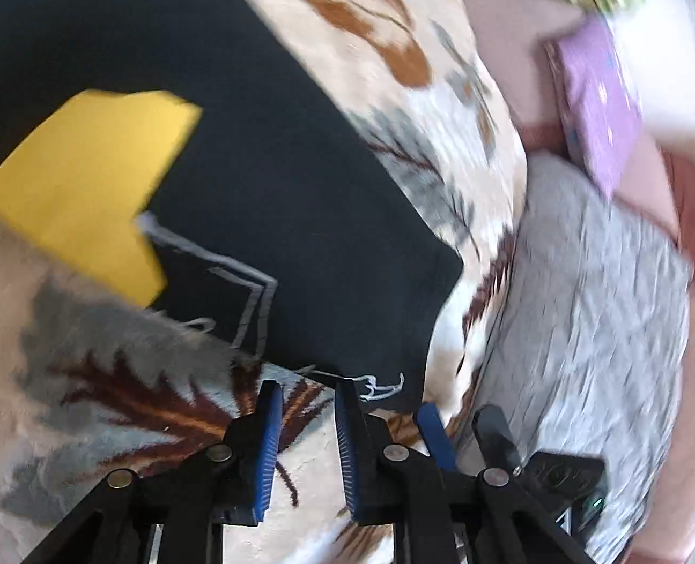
For this image, is the camera closer to the surface at 314,430 or not, when compared with the surface at 227,198?

no

For this image, is the camera closer to the surface at 497,470 or not, when compared with the surface at 497,80?

yes

For this image, is the camera closer to the surface at 336,94 or not, when compared with the surface at 442,482?

no

How far away does the surface at 451,133 sit from the point where this was shot?

28.0 cm

